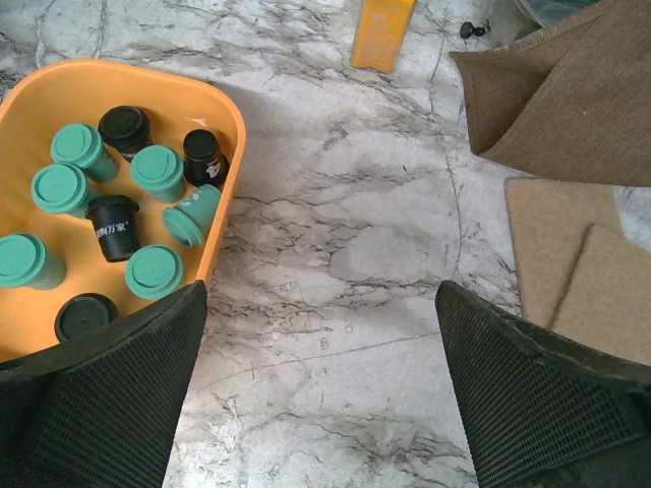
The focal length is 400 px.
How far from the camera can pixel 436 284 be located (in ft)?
1.049

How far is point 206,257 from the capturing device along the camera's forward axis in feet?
0.793

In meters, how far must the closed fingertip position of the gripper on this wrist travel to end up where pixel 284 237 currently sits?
0.176

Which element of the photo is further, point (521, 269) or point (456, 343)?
point (521, 269)

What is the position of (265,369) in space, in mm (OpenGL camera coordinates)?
(-44, -89, -288)

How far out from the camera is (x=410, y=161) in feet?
1.161

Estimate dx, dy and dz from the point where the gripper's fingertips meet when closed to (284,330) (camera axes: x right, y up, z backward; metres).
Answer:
(-0.027, -0.045, -0.149)

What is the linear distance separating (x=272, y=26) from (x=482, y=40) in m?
0.213

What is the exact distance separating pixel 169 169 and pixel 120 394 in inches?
8.77

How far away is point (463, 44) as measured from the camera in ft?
1.323

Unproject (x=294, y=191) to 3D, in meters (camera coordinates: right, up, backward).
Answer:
(-0.028, 0.046, -0.334)

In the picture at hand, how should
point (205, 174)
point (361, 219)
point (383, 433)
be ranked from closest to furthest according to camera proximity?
point (383, 433) → point (205, 174) → point (361, 219)

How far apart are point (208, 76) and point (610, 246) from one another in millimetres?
377

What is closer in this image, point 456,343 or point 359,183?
point 456,343

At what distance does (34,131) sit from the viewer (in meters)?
0.283

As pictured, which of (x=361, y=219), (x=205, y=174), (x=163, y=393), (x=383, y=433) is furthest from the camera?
(x=361, y=219)

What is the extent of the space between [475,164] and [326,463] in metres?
0.274

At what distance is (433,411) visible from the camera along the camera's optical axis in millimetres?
289

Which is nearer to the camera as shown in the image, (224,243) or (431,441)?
(431,441)

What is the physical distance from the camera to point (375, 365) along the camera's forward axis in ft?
0.970

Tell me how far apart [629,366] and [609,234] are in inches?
12.32

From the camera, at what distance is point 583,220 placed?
340mm

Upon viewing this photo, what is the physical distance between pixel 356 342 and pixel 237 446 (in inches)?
4.31

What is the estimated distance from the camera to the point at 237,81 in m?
0.365

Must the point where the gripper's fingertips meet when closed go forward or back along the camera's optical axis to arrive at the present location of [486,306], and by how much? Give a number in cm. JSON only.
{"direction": "back", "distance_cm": 3.7}

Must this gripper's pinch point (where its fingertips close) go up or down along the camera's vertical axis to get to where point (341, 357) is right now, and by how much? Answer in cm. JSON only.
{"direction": "down", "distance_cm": 6.4}

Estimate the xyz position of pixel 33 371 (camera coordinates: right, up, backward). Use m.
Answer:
(-0.053, -0.022, -0.071)
